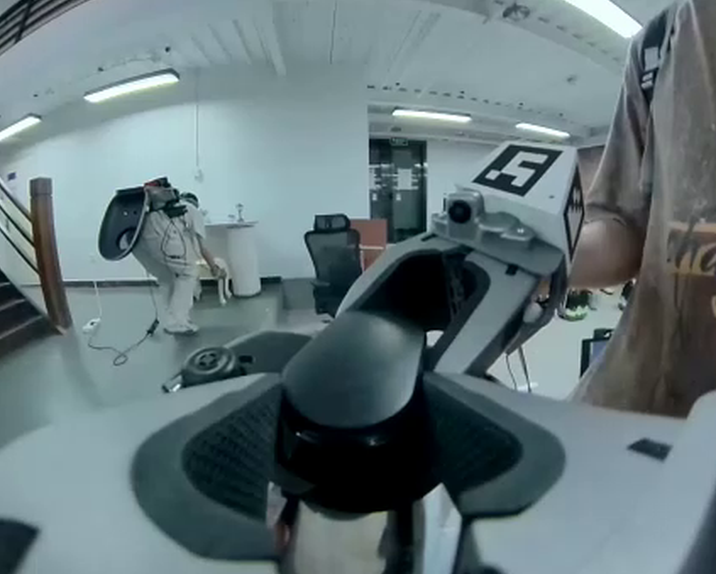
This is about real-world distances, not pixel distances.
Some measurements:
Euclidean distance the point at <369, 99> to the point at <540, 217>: 3.94 metres
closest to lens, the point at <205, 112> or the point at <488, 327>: The point at <488, 327>
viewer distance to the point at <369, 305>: 0.18 metres
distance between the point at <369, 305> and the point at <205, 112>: 3.26 metres
